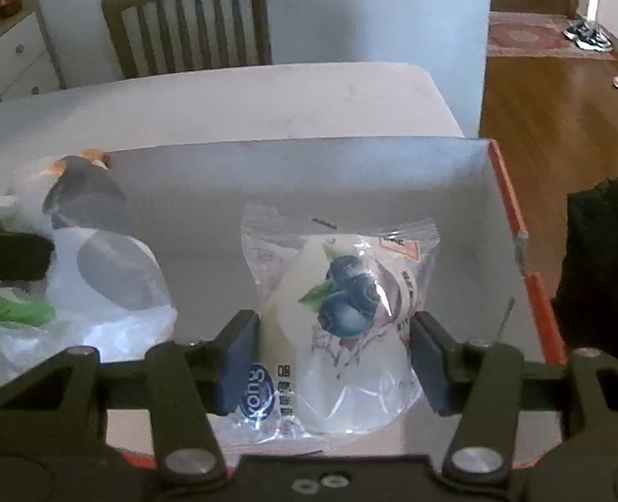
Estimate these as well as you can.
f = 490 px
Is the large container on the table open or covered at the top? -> The container is open at the top.
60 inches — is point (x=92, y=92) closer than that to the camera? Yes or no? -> yes
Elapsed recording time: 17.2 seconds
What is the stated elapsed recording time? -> The stated elapsed recording time is 17.2 seconds.
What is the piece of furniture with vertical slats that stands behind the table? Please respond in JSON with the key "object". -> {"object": "chair"}
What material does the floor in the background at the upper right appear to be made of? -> The floor appears to be made of wood.
